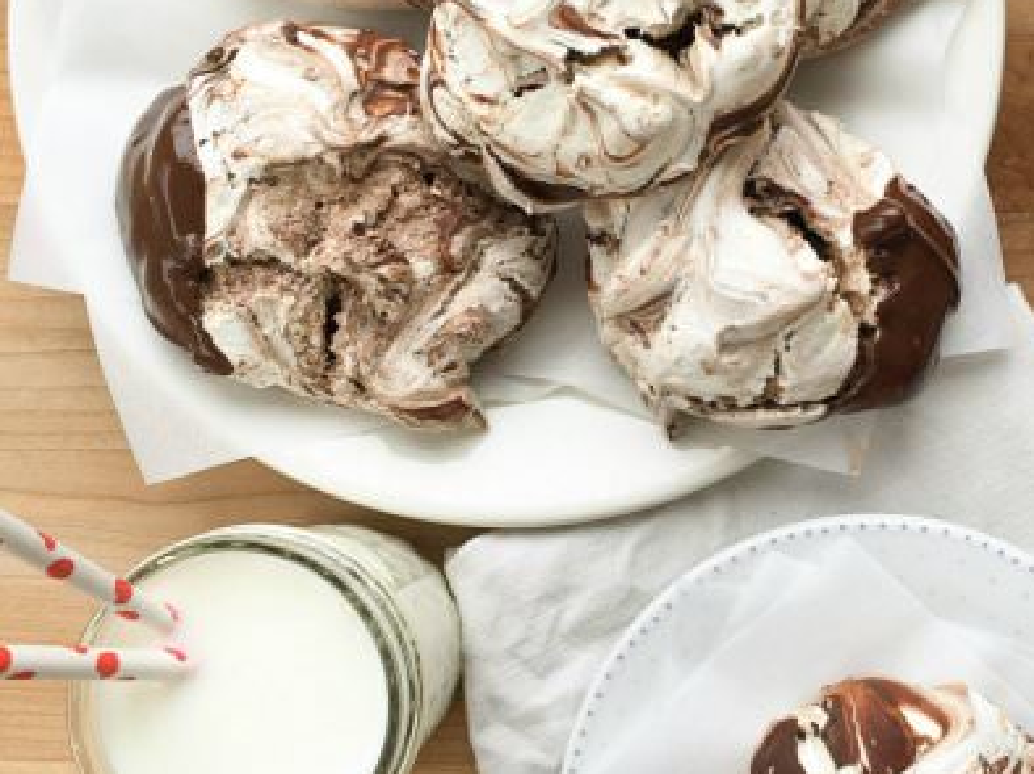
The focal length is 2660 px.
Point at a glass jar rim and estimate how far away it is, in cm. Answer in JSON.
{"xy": [397, 707], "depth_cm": 61.1}
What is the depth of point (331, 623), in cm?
62.1
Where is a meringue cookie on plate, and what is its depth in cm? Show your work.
Location: (324, 229)
Opposite edges: (161, 98), (481, 355)
Size in the image = √((481 - 161)² + (355 - 98)²) = 410 px
Physical size ≈ 9.5 cm
Depth = focal length × physical size / size in the image = 2660 × 9.5 / 410 = 61.6 cm
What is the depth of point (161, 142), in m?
0.611
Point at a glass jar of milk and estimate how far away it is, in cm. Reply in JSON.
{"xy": [271, 696], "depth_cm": 62.2}
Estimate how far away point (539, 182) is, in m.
0.582
